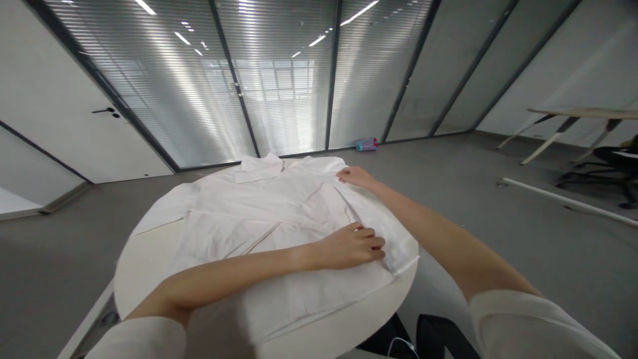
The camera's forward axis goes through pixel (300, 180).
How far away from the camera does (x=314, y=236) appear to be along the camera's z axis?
39.1cm

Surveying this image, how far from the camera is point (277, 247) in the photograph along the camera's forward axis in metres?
0.37

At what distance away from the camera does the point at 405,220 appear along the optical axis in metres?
0.32

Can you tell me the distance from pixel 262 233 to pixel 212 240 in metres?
0.12

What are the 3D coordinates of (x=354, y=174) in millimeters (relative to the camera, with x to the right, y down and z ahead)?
(147, -20, 428)

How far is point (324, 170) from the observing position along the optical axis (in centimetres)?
65.7

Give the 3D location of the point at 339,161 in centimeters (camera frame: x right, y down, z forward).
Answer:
(17.7, -10.8, 71.2)

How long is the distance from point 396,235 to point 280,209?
1.048 feet

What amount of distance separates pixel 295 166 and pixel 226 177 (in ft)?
0.96

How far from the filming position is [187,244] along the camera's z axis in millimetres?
394

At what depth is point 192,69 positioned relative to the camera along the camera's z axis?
9.567ft

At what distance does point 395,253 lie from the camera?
0.36 metres

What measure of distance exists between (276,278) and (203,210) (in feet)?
1.13

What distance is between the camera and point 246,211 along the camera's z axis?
48.0 cm

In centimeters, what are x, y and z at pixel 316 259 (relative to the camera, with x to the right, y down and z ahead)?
(2.5, 16.9, 25.4)

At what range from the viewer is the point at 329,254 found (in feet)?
0.83
